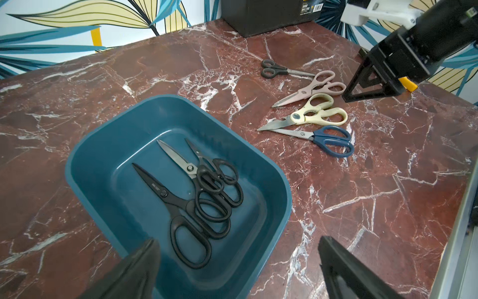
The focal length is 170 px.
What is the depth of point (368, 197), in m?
0.264
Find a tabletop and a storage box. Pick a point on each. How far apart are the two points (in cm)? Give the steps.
Tabletop: at (362, 207), depth ≈ 25.5 cm
Storage box: at (109, 144), depth ≈ 23.0 cm
Gap in the image plane ≈ 37.8 cm
Depth gap = 25.5 − 23.0 = 2.5 cm
Total distance = √(gap in the image plane² + depth gap²) = √(37.8² + 2.5²) = 37.9 cm
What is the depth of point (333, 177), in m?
0.278
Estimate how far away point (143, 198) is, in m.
0.233
